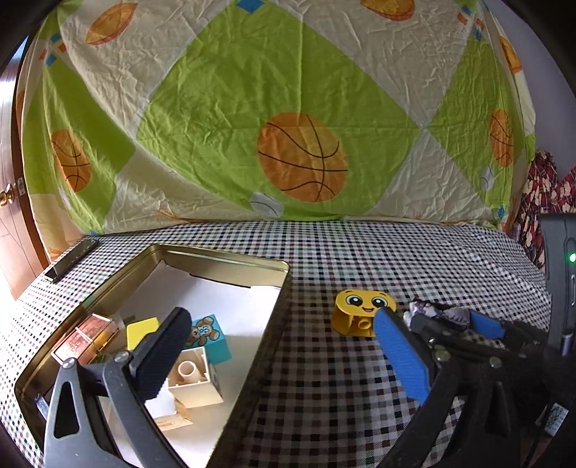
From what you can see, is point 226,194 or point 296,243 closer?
point 296,243

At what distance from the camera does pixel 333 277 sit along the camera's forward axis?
284 millimetres

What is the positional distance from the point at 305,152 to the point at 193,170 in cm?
19.8

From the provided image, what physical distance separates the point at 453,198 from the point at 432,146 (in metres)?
0.139

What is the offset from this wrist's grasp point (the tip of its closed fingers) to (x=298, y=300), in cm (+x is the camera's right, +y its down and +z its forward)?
(2.0, 2.7, 11.8)

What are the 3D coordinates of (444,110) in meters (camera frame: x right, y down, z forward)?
(0.327, -0.273, 0.287)

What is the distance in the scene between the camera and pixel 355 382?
0.153 metres

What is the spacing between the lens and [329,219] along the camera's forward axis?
42.8cm

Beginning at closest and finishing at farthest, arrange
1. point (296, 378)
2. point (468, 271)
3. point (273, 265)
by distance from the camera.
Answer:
point (296, 378) < point (273, 265) < point (468, 271)

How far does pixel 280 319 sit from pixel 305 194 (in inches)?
9.96

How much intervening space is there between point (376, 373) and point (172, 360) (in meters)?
0.165

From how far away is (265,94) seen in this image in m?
0.286

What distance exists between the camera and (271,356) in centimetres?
16.3

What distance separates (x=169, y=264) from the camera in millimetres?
273

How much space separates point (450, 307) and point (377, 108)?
328mm

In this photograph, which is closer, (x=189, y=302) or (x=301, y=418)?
(x=301, y=418)

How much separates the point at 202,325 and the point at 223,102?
12.60 inches

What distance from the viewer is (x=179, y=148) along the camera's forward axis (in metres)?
0.328

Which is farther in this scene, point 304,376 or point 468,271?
point 468,271

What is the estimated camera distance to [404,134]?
321 millimetres

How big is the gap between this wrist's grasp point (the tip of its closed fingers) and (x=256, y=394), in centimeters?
7.5

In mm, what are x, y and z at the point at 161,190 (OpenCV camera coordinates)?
(-234, -108, 376)

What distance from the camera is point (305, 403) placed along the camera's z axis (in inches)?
5.52

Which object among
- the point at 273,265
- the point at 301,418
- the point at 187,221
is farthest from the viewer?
the point at 187,221

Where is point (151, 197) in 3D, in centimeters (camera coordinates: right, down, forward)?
(-26.1, -9.8, 37.9)

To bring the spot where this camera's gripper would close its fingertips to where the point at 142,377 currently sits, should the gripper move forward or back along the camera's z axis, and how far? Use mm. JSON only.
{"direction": "back", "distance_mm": 71}

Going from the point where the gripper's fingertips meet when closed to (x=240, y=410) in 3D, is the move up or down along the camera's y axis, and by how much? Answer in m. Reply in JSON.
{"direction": "down", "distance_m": 0.065}
